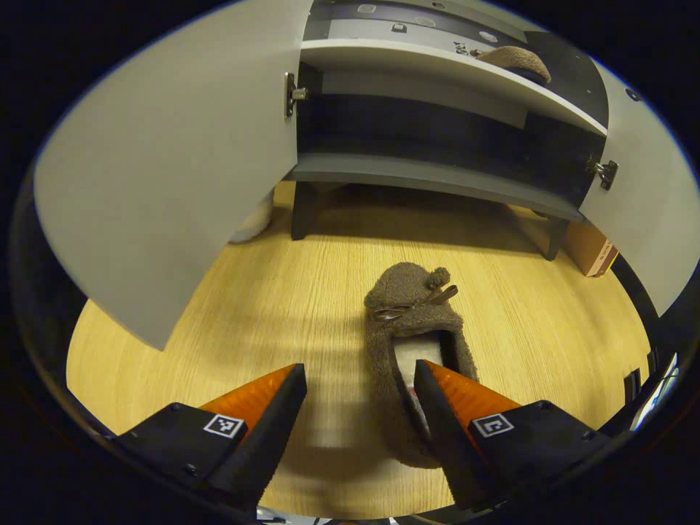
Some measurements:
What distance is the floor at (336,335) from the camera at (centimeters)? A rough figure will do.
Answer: 24 cm
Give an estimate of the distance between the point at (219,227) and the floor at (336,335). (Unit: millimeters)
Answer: 172 mm
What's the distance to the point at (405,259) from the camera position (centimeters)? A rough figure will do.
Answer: 33 cm
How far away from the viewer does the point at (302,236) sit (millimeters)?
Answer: 354 mm
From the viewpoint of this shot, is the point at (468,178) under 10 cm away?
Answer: no
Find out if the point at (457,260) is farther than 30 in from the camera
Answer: no
